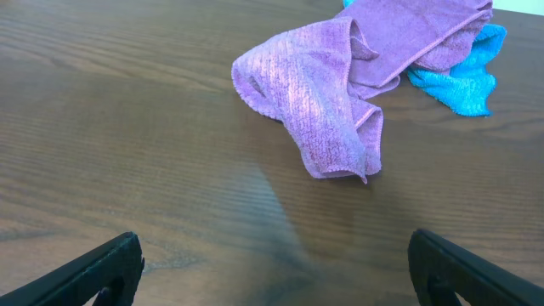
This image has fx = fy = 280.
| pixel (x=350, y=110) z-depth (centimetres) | 24.8 |
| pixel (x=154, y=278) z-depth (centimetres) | 18.8 |
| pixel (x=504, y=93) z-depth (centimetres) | 34.7 |
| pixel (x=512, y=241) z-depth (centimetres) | 22.6 |
